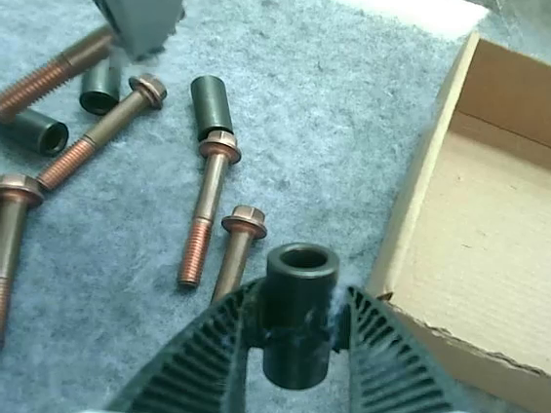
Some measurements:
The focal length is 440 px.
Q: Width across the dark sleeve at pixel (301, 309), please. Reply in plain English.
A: Roughly 0.7 inches.
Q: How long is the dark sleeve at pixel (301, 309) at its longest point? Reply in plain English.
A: 1.5 inches or so.
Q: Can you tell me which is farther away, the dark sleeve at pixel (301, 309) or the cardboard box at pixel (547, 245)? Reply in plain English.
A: the cardboard box
